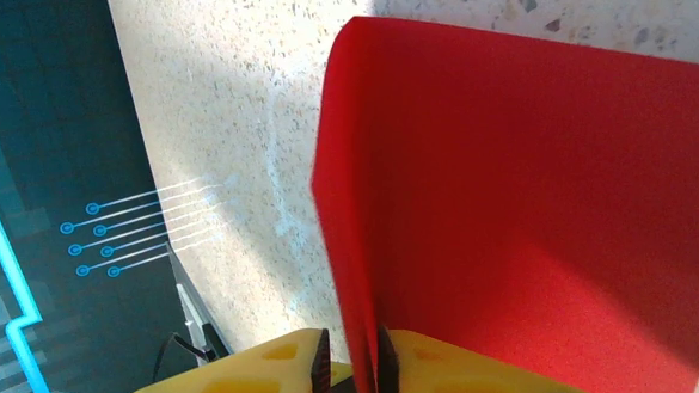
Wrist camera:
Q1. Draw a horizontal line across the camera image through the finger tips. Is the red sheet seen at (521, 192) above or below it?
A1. above

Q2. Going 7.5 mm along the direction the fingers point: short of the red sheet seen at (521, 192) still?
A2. yes

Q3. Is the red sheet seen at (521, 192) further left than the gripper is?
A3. no

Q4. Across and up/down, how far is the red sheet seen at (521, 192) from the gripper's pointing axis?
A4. right by 35 mm, then up by 26 mm

